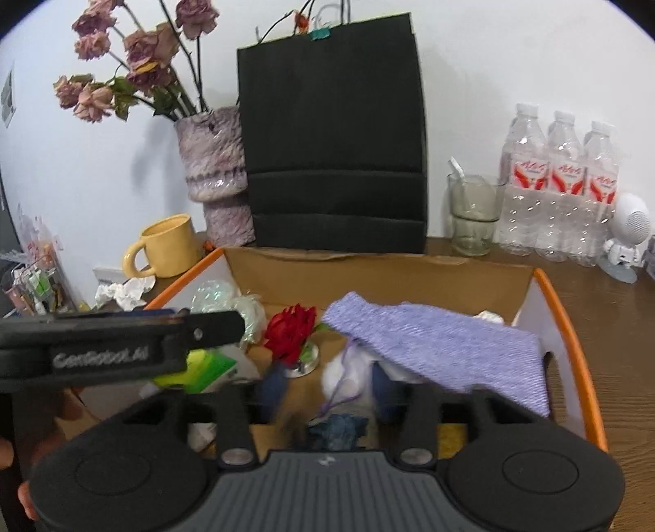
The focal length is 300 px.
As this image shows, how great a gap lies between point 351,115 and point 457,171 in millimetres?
194

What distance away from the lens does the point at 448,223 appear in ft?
1.50

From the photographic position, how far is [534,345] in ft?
0.56

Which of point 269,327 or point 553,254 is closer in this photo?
point 269,327

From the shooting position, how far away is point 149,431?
0.06 m

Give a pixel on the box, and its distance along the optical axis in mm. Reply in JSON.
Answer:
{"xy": [579, 366], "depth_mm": 133}

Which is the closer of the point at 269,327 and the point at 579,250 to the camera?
the point at 269,327

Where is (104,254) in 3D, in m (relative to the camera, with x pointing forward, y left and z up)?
(0.900, 0.832, 0.153)

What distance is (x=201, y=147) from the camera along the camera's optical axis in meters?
0.40

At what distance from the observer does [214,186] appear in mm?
433

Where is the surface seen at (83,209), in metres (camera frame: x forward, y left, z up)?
(0.815, 0.902, 0.317)

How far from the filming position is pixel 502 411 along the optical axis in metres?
0.07

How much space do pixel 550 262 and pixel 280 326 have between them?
1.319 ft

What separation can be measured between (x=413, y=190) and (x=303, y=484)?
35.0 centimetres

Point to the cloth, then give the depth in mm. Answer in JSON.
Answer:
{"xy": [442, 344], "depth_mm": 173}

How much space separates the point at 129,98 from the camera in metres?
0.34

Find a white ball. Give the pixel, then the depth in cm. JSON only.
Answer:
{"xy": [348, 373], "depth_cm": 18.8}

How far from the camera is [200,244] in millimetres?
498

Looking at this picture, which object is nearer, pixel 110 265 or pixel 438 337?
pixel 438 337

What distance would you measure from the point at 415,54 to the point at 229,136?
0.966 ft
